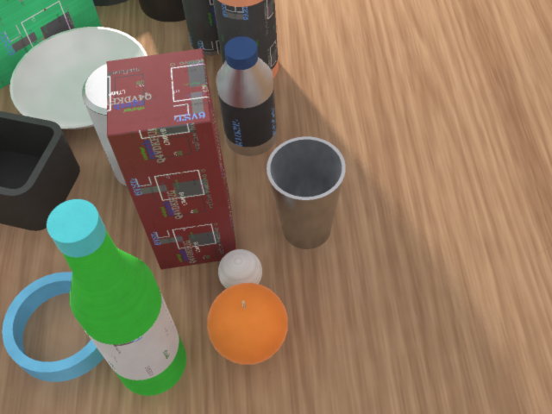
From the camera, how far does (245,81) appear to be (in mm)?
620

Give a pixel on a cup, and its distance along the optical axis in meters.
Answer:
(306, 178), 0.622 meters

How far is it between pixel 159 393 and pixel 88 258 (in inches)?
8.27

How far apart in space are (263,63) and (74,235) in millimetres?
311

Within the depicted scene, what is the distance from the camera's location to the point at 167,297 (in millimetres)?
615

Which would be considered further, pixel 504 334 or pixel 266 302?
pixel 504 334

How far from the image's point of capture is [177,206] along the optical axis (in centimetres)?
54.8

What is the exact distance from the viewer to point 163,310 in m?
0.491

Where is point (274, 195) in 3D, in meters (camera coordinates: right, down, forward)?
(-0.001, -0.010, 0.573)

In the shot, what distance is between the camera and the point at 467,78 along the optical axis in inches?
29.37

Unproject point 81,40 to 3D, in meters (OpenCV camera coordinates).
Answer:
(-0.226, -0.193, 0.778)

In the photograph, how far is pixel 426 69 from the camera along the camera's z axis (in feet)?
2.483

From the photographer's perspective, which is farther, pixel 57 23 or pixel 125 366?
pixel 57 23

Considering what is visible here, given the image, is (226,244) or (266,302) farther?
(226,244)

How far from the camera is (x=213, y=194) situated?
541 millimetres

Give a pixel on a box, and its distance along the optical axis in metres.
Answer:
(171,155), 0.493 metres

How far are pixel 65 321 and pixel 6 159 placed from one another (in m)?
0.207

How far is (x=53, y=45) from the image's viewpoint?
0.771 meters

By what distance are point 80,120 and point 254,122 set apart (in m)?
0.207
